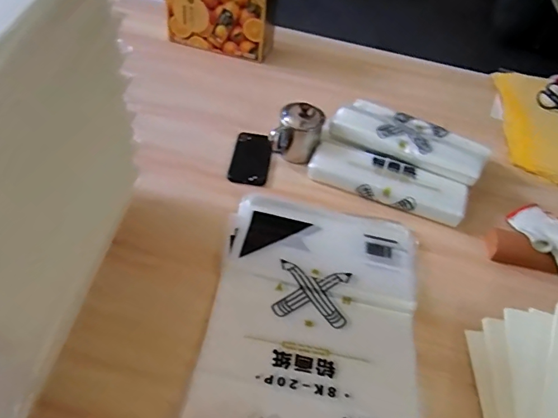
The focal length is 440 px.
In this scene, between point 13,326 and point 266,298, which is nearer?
point 13,326

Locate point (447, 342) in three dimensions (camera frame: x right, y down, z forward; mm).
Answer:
(244, 194, 643)

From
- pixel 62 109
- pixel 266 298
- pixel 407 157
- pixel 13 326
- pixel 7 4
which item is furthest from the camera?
pixel 407 157

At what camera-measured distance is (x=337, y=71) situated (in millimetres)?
1137

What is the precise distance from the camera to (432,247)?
0.755 meters

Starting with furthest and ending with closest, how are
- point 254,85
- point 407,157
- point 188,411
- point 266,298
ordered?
point 254,85 > point 407,157 > point 266,298 > point 188,411

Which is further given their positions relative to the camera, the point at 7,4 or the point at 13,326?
the point at 13,326

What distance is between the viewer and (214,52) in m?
1.112

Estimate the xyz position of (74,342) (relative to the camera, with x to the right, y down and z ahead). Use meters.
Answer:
(-0.260, 0.169, 0.563)

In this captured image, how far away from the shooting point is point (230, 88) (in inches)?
41.68

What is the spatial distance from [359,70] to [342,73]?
4.9cm

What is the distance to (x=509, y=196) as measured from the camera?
0.853 metres

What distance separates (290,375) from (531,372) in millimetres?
308

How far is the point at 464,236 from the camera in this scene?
78.0cm

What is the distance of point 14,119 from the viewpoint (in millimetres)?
344

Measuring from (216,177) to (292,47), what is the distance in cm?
53.9

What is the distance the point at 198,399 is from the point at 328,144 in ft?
1.677

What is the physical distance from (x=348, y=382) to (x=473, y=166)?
46.0cm

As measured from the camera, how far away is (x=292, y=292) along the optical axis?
66.5cm

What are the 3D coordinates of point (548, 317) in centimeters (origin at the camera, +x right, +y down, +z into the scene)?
(37.8, 15.2, 62.4)

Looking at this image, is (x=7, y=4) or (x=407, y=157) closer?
(x=7, y=4)

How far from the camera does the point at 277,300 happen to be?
2.156 ft
